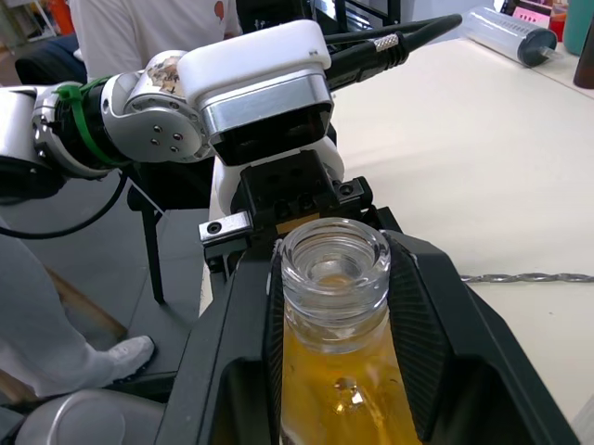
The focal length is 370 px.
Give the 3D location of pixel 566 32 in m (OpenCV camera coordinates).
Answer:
(0.335, -0.233, 0.451)

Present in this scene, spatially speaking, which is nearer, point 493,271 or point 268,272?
point 268,272

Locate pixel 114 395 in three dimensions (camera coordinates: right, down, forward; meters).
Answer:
(-0.174, 0.167, 0.343)

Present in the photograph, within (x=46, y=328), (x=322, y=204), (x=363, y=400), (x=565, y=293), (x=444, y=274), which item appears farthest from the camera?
(x=46, y=328)

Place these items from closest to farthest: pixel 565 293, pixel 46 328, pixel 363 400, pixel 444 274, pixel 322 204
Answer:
pixel 444 274 < pixel 363 400 < pixel 322 204 < pixel 565 293 < pixel 46 328

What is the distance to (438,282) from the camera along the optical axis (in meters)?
0.068

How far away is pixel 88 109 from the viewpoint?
0.226 meters

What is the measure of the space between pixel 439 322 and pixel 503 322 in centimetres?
1.1

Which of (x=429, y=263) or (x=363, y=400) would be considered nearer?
(x=429, y=263)

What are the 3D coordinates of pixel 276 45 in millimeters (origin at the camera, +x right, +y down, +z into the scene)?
(-6, -49, 102)

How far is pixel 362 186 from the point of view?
0.149 metres

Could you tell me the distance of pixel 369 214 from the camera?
14.9cm

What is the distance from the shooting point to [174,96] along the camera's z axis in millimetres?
204

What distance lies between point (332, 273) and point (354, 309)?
0.48 inches

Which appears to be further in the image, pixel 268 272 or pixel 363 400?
pixel 363 400

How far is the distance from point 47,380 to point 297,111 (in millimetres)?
1038

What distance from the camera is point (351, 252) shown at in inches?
3.80

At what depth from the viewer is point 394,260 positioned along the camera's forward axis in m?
0.085

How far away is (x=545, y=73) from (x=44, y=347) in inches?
41.62

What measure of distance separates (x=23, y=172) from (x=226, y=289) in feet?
0.751

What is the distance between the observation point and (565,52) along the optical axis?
1.511 feet

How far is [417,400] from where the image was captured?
0.070 meters

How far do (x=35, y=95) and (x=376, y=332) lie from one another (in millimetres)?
273
